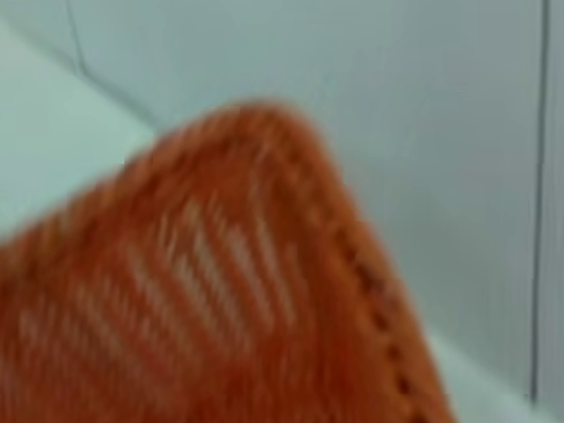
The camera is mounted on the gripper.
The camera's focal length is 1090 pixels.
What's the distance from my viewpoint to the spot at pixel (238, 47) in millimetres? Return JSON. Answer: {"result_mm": 535}
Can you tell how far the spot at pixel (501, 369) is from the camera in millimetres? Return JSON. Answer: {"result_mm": 446}
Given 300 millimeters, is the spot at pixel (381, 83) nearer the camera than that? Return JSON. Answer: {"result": false}
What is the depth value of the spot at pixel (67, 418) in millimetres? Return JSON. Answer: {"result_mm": 417}
